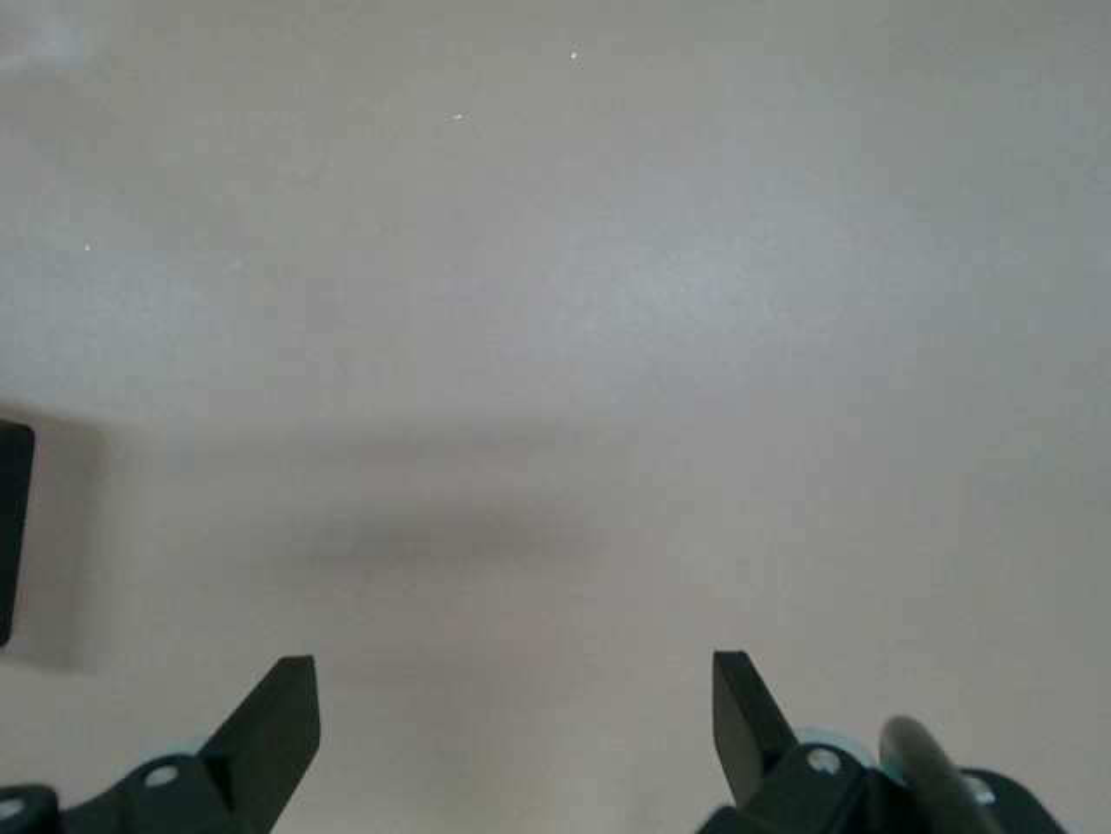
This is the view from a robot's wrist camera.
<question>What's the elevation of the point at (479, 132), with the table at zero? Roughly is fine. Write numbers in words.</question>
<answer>zero centimetres</answer>
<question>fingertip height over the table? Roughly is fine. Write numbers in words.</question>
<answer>forty-six centimetres</answer>
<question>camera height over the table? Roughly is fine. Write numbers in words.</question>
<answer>sixty-two centimetres</answer>
